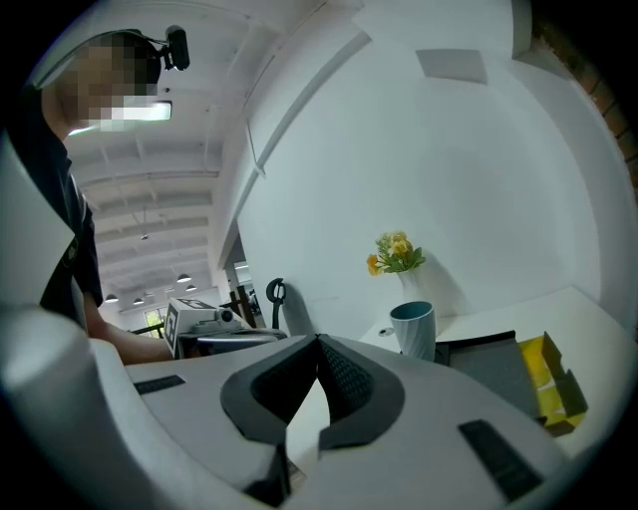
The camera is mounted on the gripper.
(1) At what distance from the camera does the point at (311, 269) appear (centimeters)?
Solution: Approx. 93.2 centimetres.
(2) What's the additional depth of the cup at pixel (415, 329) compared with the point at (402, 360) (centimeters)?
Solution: Approx. 13.7 centimetres.
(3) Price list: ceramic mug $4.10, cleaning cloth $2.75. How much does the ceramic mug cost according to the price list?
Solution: The ceramic mug costs $4.10.
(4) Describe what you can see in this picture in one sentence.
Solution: A fisheye view past a gripper's jaws shows a white table with a cup, a vase of yellow and orange flowers and a black and yellow box, with a person in a dark shirt standing on the left.
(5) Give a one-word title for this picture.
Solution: Workspace
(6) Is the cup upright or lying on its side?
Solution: The cup is standing upright.
